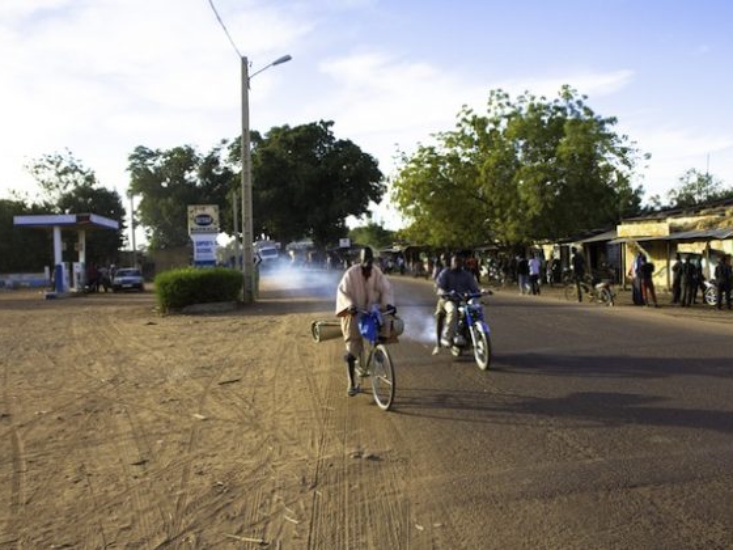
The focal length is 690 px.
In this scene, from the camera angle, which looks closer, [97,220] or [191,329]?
[191,329]

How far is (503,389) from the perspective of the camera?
7674 millimetres

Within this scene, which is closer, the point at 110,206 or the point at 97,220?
the point at 97,220

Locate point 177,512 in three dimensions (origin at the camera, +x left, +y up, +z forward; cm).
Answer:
(121, -151, 441)

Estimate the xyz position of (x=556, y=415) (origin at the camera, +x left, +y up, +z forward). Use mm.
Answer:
(-1760, -1301, 6418)

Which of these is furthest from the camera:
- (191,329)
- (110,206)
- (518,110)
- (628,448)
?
(110,206)

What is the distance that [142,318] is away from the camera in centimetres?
1905

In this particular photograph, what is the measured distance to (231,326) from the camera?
53.1 feet

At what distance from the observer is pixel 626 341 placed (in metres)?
11.4

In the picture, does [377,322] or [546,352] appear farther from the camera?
[546,352]

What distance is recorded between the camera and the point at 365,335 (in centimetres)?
727

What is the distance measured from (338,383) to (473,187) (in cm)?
2724

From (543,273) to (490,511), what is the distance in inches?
1327

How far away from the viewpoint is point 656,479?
4607mm

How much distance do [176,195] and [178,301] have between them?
171 ft

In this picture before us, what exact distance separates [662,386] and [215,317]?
13255mm

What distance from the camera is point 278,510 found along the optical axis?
14.4 ft

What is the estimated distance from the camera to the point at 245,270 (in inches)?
879

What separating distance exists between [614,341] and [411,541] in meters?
8.46

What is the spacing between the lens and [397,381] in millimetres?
8417

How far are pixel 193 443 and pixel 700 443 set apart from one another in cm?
419

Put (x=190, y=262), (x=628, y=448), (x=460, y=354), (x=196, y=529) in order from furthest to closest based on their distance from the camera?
(x=190, y=262) > (x=460, y=354) > (x=628, y=448) > (x=196, y=529)

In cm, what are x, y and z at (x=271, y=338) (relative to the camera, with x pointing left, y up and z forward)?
(187, -125, 1361)
